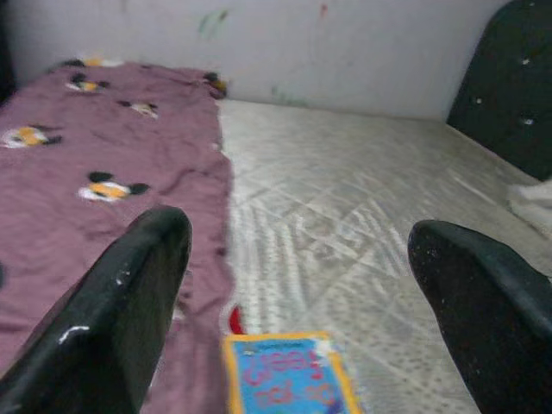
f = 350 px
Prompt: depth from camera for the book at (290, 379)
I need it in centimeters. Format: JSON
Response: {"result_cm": 45.2}

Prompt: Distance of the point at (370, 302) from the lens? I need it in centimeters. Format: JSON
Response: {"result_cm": 60.7}

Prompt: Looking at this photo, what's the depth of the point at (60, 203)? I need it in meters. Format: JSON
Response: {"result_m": 0.674}

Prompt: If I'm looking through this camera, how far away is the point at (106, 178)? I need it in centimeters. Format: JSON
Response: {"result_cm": 77.4}

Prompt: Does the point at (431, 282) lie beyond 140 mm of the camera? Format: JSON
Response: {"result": false}

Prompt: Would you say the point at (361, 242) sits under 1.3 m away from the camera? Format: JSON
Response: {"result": true}

